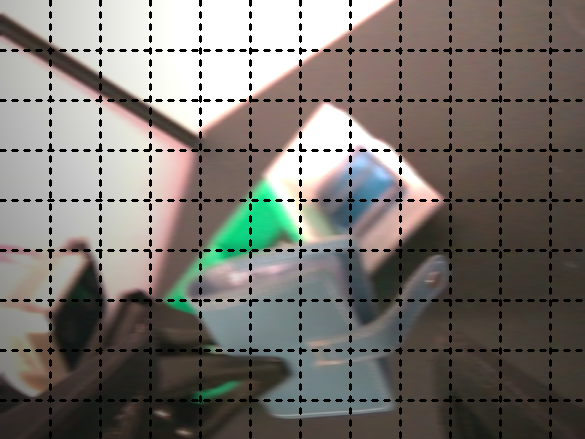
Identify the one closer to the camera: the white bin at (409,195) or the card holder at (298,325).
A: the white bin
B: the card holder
B
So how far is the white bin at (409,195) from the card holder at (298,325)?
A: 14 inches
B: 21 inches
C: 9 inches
C
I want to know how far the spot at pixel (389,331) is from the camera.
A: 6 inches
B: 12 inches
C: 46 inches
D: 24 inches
A
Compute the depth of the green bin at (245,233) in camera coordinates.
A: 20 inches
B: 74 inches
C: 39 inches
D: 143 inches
A
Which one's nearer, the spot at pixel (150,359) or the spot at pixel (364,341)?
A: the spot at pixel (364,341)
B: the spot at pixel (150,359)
B
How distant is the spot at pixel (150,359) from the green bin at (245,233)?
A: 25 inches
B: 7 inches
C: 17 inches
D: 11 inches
C
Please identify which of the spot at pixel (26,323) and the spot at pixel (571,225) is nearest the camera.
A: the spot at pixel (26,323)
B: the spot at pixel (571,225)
A
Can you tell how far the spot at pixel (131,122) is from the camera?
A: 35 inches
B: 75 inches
A
